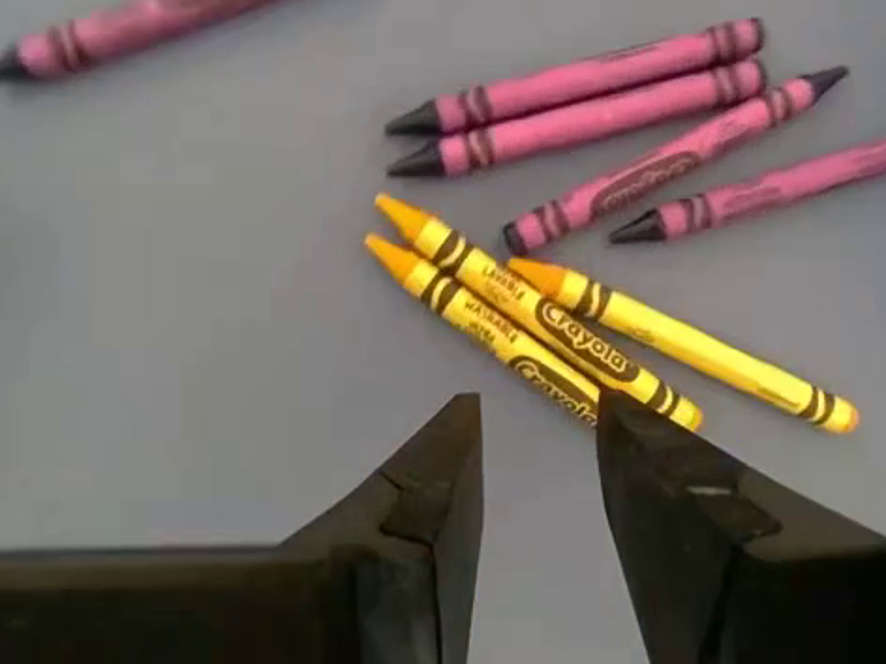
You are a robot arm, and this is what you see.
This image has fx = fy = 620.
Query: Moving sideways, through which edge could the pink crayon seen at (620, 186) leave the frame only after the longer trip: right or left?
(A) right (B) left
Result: (B) left
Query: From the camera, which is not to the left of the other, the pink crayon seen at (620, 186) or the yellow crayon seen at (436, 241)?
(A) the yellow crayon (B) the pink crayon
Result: (B) the pink crayon
